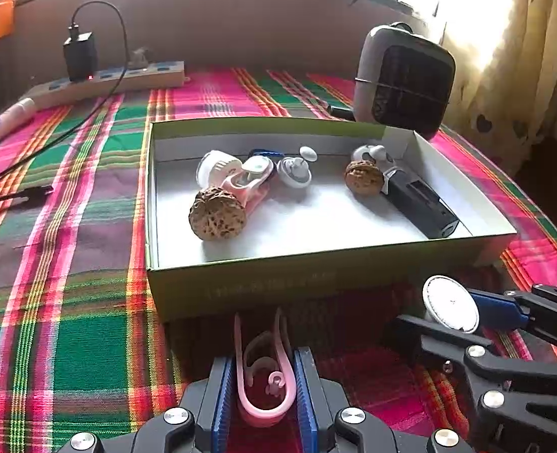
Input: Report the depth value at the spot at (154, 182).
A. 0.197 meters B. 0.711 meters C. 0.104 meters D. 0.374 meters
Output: A.
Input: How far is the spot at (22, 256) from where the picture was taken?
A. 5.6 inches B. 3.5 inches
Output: A.
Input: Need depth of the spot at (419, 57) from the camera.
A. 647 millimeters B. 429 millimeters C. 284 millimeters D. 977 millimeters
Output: C.
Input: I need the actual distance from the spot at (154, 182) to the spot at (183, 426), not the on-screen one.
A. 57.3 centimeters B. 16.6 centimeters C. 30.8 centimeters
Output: B.
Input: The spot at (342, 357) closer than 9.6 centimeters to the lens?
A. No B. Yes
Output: A.
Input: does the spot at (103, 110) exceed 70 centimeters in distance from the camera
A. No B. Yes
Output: A.
